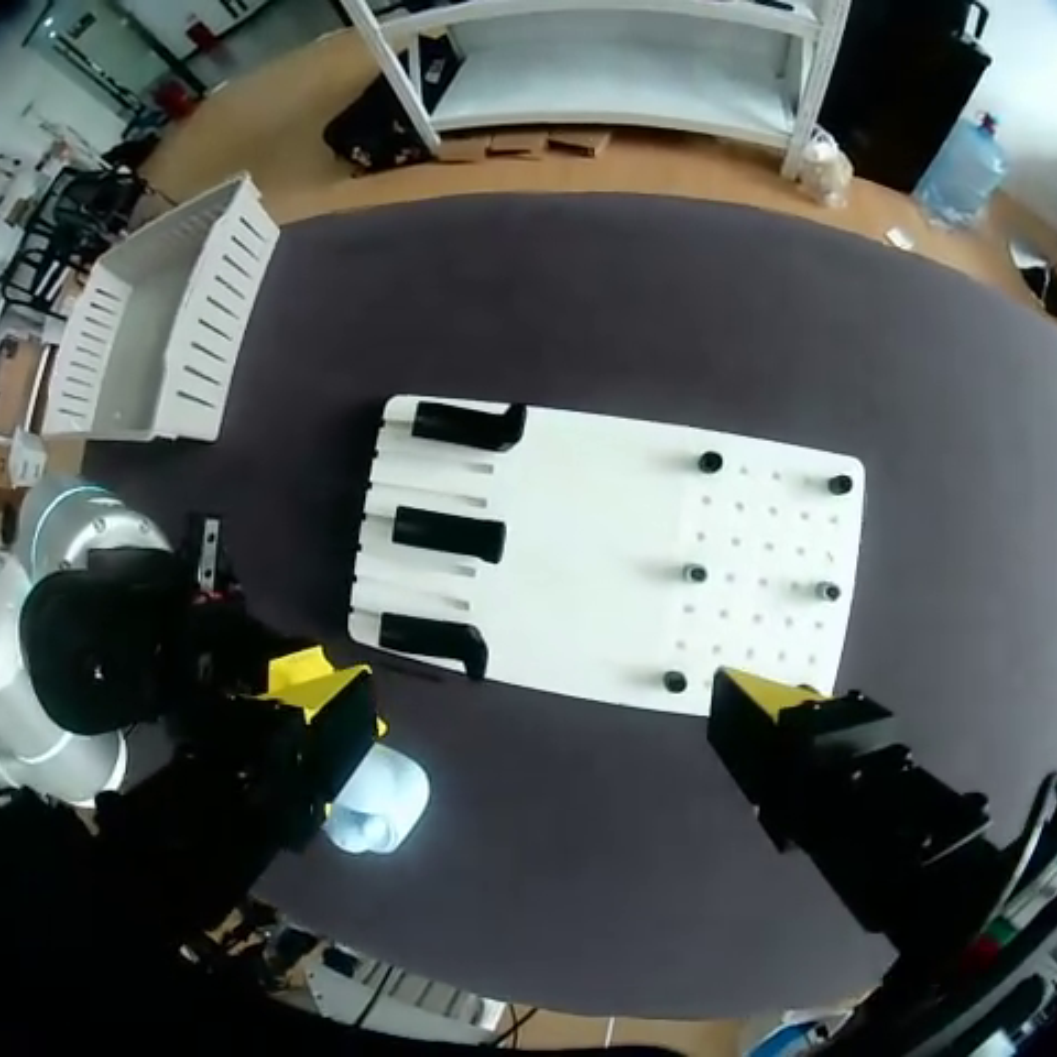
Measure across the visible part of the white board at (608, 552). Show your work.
Actual size ~ 15.6 cm
Edges: (588, 697), (627, 420)
Size in pixels = sqrt((627 - 588)**2 + (697 - 420)**2) = 280 px
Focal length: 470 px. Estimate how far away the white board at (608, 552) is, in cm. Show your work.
Distance from the camera = focal length * actual size / size in pixels = 470 * 15.6 / 280 = 26.2 cm
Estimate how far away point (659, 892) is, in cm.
23.3
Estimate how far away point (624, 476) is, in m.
0.252
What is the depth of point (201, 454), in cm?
31.2
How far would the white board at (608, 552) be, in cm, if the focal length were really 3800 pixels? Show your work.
Distance from the camera = focal length * actual size / size in pixels = 3800 * 15.6 / 280 = 211.7 cm
